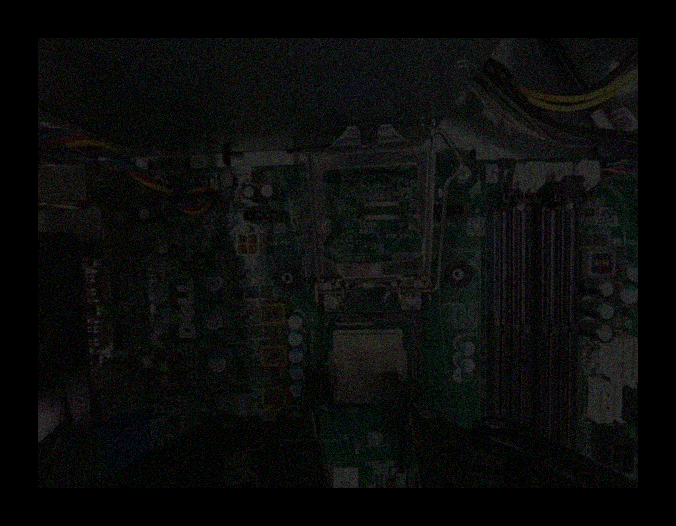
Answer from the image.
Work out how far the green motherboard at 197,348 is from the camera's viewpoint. 16.9 cm
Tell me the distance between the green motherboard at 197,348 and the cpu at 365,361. 7.7 cm
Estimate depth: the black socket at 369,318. 16.4 cm
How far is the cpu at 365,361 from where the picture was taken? 16.1 cm
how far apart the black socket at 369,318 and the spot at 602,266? 10.0 cm
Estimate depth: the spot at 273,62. 9.1 cm
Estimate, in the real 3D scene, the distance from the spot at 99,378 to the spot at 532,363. 18.4 cm
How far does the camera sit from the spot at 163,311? 16.9 cm
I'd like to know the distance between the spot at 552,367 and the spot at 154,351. 17.5 cm
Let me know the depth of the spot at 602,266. 15.5 cm
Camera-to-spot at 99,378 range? 14.8 cm
